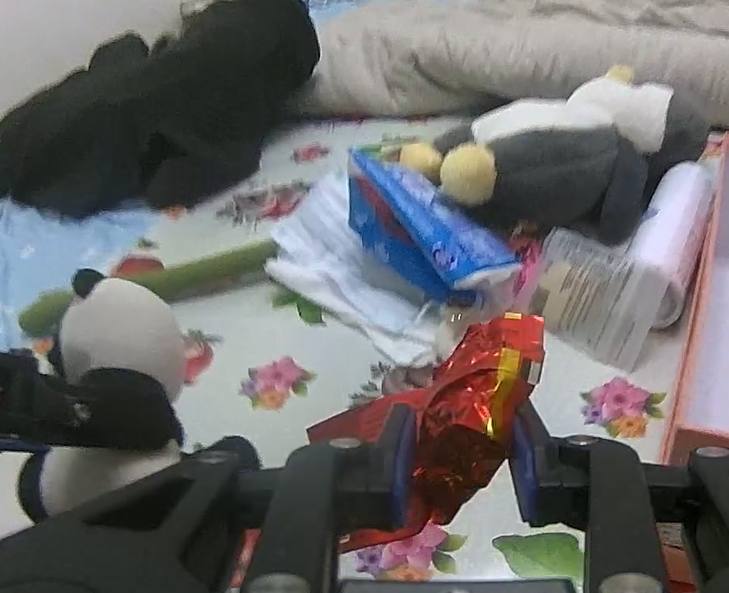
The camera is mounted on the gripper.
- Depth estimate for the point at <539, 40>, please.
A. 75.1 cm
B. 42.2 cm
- A
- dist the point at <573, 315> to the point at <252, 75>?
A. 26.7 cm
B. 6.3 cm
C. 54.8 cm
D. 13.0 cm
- C
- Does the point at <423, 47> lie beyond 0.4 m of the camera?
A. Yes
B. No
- A
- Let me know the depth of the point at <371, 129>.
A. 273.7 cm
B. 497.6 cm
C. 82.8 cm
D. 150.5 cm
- C
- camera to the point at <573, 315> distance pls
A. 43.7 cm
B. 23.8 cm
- A
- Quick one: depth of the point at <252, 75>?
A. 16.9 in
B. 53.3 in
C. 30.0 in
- C
